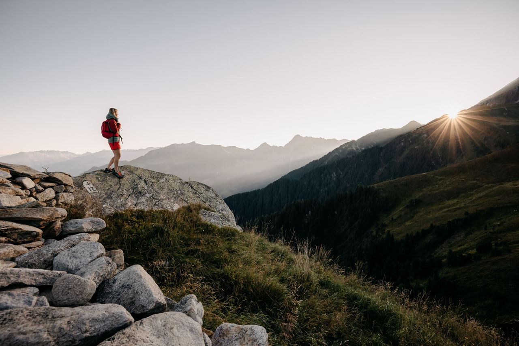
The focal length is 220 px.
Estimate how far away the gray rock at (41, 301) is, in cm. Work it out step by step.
Edge pixels: (33, 306), (49, 306)
Physical span ≈ 20.6 cm
Span in pixels = 49 - 33 = 16 px
Distance = focal length * physical span / span in pixels = 220 * 20.6 / 16 = 283.2 cm
